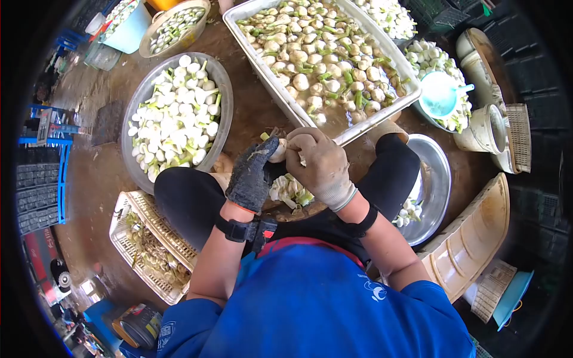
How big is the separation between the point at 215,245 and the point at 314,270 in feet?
0.54

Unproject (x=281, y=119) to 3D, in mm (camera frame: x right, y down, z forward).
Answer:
(-68, -314, 826)

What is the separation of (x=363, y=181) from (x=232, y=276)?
1.371 feet

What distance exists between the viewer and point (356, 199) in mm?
289

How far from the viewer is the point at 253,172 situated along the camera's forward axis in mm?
272

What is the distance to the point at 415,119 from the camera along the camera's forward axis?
0.86 m

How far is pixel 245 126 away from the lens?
0.83 metres

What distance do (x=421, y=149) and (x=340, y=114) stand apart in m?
0.61

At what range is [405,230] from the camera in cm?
91.9

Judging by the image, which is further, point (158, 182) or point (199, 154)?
point (199, 154)

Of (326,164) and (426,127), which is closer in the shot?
(326,164)

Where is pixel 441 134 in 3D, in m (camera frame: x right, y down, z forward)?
(0.984, -0.343, 0.911)

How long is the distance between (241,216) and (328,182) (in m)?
0.15

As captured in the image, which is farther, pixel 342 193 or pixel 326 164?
pixel 342 193

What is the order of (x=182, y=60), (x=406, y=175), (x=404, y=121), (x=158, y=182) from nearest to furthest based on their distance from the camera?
(x=158, y=182), (x=406, y=175), (x=182, y=60), (x=404, y=121)

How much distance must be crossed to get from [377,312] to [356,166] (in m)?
0.85

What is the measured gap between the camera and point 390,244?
282 millimetres

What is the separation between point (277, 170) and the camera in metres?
0.34

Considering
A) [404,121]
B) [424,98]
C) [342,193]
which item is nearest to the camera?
[342,193]

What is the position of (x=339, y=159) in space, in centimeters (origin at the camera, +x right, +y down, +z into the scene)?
(6.4, -3.9, 26.3)

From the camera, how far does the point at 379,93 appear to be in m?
0.54

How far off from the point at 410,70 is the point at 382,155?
0.38 metres

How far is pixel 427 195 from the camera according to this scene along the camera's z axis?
907mm
